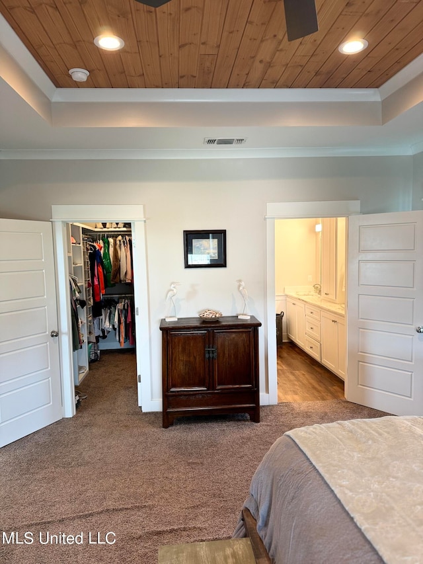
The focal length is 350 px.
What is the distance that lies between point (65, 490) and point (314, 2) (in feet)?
10.1

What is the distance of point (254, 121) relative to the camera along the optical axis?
276 cm

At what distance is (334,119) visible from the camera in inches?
111

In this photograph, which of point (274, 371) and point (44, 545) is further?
point (274, 371)

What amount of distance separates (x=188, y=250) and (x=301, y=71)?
5.96ft

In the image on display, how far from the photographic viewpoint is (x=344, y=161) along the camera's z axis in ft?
11.6

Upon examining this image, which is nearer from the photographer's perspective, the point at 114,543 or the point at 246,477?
the point at 114,543

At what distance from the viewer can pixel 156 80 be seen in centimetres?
252

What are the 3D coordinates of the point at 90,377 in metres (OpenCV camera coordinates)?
(-1.65, 1.30, 4.71)

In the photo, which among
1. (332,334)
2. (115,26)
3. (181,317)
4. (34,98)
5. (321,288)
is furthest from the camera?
(321,288)

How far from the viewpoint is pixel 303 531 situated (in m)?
1.15

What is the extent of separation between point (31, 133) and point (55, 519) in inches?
110

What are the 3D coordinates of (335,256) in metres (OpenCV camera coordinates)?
(1.72, -0.36, 4.81)

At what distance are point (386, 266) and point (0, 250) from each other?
3.48 metres

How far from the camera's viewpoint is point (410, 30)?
1976 millimetres

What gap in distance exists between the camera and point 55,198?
11.1ft

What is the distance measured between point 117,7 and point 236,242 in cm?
218

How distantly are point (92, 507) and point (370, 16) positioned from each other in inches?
130

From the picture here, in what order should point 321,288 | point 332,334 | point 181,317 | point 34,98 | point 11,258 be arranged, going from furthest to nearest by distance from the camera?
point 321,288 → point 332,334 → point 181,317 → point 11,258 → point 34,98

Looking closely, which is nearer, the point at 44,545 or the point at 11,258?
the point at 44,545

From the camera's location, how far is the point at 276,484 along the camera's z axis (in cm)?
144

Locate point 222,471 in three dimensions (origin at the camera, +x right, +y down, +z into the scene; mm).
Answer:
(80, 1396, 2543)

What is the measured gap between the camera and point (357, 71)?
2451mm
